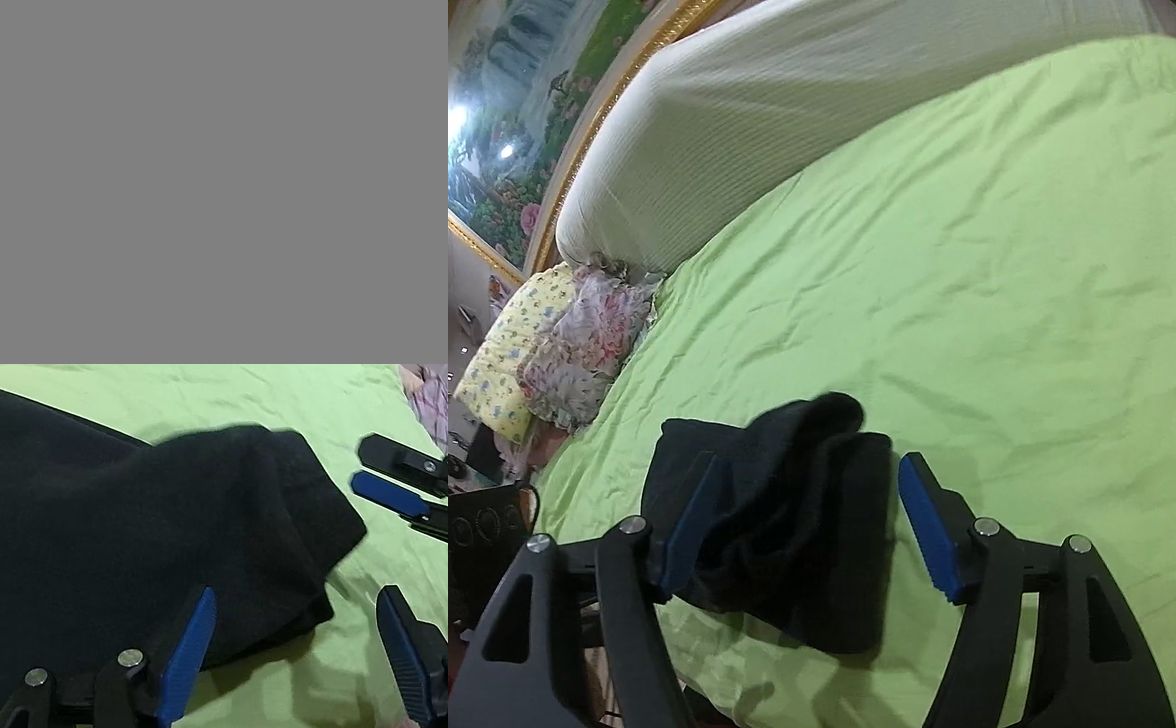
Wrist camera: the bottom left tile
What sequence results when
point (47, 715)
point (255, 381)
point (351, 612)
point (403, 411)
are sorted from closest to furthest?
point (47, 715) → point (351, 612) → point (255, 381) → point (403, 411)

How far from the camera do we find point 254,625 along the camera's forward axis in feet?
0.619

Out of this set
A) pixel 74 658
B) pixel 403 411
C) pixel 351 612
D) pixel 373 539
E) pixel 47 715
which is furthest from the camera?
pixel 403 411

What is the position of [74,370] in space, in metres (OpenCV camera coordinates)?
(-0.141, -0.146, 0.258)

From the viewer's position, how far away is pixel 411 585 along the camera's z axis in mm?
314

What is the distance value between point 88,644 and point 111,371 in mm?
244

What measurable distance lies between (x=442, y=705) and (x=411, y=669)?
16 mm

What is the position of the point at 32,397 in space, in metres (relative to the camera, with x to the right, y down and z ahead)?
(-0.159, -0.108, 0.226)

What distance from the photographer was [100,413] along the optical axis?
256 millimetres

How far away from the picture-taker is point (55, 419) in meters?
0.178

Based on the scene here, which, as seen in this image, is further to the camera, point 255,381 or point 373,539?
point 255,381

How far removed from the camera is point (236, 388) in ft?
1.162

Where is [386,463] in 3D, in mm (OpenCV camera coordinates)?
(80, -40, 155)

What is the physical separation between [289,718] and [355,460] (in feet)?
1.054

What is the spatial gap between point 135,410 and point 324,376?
0.349 m

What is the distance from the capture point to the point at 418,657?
0.251ft

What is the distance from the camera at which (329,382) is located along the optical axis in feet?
1.581

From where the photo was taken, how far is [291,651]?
22.7 centimetres

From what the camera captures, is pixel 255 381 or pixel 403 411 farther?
pixel 403 411

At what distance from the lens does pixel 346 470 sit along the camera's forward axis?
0.376 metres

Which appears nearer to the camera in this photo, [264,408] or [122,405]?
[122,405]

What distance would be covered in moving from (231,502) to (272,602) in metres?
0.061

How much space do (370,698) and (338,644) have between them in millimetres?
53
